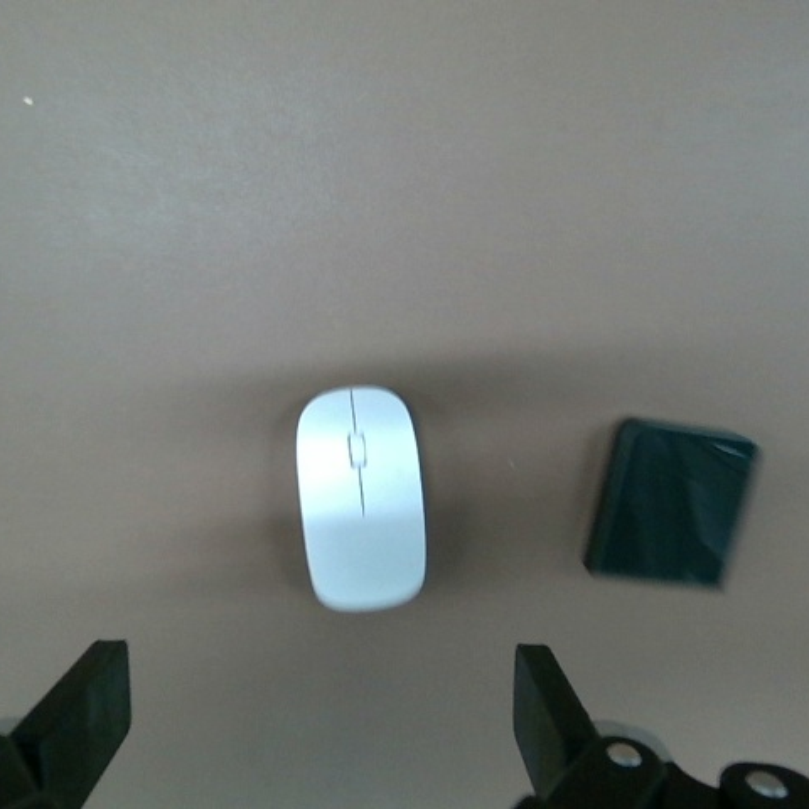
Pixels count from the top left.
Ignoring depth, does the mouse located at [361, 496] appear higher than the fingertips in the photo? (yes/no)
yes
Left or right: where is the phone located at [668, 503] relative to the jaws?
right
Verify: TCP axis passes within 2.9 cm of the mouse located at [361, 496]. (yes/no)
yes
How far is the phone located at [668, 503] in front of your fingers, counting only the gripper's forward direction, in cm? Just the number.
17.2
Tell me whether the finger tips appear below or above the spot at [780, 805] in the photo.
above
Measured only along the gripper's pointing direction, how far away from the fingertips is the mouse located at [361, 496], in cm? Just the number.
14.8
